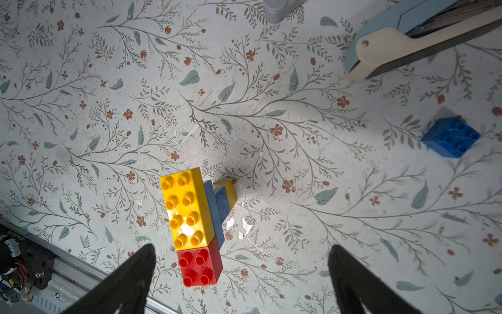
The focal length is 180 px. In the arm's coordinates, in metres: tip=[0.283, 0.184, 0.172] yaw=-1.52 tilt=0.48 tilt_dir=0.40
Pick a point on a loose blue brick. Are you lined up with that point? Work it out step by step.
Loose blue brick: at (451, 140)
Spot straight below the gripper: (264, 189)
Gap right in the image: about 0.206 m
Gap up in the image: about 0.064 m
Image right, in the arm's axes = (cos(yaw), sin(yaw)) = (cos(-1.52), sin(-1.52)) = (0.051, -0.999)
Image up, in the arm's axes = (-sin(yaw), cos(yaw)) = (0.999, 0.051)
Move = gap right * image right + gap up * image up = 0.206 * (0.051, -0.999) + 0.064 * (0.999, 0.051) = (0.074, -0.203) m
New position = tip + move = (0.283, 0.184) + (0.074, -0.203) = (0.357, -0.019) m
Length of the move = sqrt(0.074^2 + (-0.203)^2) = 0.216 m
Lined up (within 0.02 m)? 0.216 >= 0.02, so no
